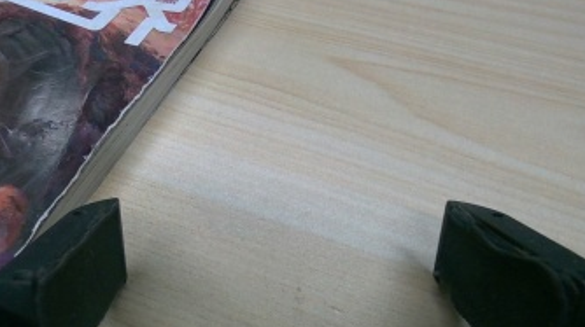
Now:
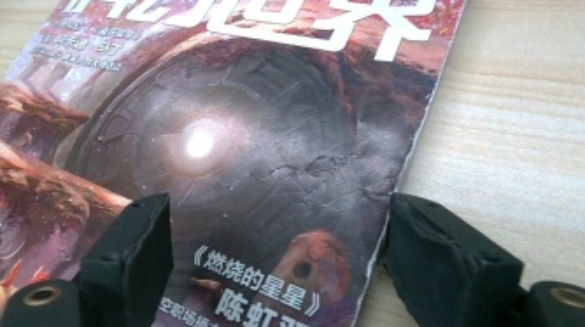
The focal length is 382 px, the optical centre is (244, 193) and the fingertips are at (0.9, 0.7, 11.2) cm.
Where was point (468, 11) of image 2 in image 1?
[224, 20]
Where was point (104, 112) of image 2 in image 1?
out of view
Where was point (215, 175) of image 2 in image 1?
out of view
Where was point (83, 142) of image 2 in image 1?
out of view
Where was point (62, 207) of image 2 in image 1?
out of view
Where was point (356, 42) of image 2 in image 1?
[115, 26]
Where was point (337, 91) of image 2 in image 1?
[79, 64]
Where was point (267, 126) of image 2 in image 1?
out of view
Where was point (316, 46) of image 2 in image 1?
[77, 23]
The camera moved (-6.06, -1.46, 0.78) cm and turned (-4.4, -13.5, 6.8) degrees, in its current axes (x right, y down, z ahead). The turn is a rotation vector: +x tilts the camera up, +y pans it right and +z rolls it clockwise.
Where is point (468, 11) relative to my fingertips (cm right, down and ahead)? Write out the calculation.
In image 1: (224, 20)
Lens distortion: small
Corrected for the turn = (224, 20) rotated by (4.4, 13.5, -6.8) degrees = (292, -20)
Parallax in x = 292 - 468 = -176 px
Pixels from centre = 292 - 244 = 48 px
Depth = (focal length · move right - pixels from centre · move ahead) / parallax = (382 · (-6.06) - 48 · 0.78) / (-176) = (-2314.92 - 37.44) / (-176) = -2352.36 / (-176) = 13.4 cm
Right of the camera = (x - centre x) · depth / focal length = (468 - 244) · 13.4 / 382 = 7.9 cm
Down from the camera = (y - centre y) · depth / focal length = (11 - 193) · 13.4 / 382 = -6.4 cm
From the fingertips = (right, down, depth) - fingertips = (7.9, -6.4, 13.4) - (0.9, 0.7, 11.2) = (7.0, -7.1, 2.2) cm
Would the fingertips close on that exact spot? no
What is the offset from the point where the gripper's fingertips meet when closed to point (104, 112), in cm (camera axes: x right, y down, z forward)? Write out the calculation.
In image 1: out of view, so can't triangulate
Depth by eye ≈ 15.3 cm
Right of the camera = (x - centre x) · depth / focal length = (104 - 244) · 15.3 / 382 = -5.6 cm
Down from the camera = (y - centre y) · depth / focal length = (112 - 193) · 15.3 / 382 = -3.2 cm
From the fingertips = (right, down, depth) - fingertips = (-5.6, -3.2, 15.3) - (0.9, 0.7, 11.2) = (-6.5, -3.9, 4.1) cm
Would the fingertips close on that exact spot? no
